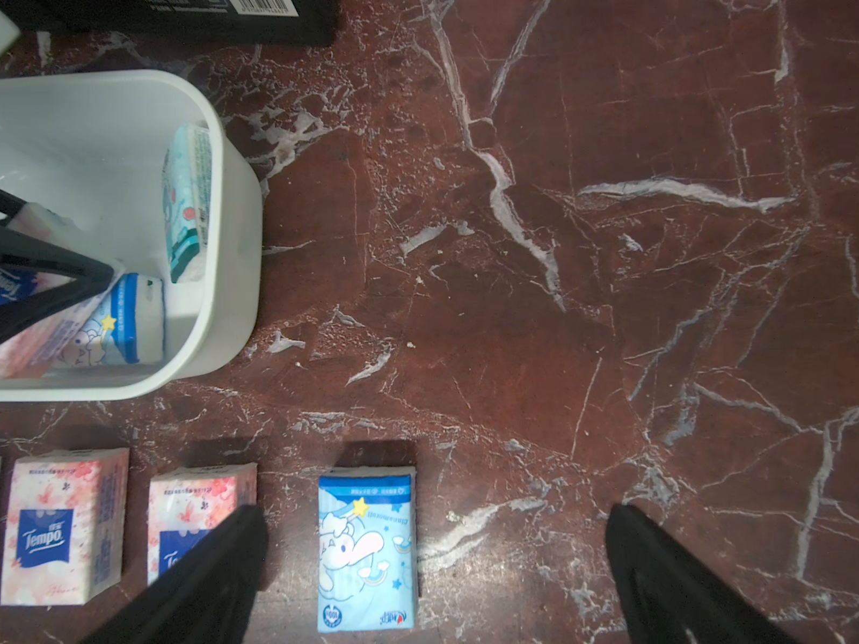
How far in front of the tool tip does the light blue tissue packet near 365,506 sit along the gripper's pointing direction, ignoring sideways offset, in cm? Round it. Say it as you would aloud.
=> seven centimetres
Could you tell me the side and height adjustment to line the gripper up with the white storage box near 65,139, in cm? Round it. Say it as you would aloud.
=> left twenty-four centimetres; up eight centimetres
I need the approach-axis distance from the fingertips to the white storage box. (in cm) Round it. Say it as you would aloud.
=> twenty centimetres
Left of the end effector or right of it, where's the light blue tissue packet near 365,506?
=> left
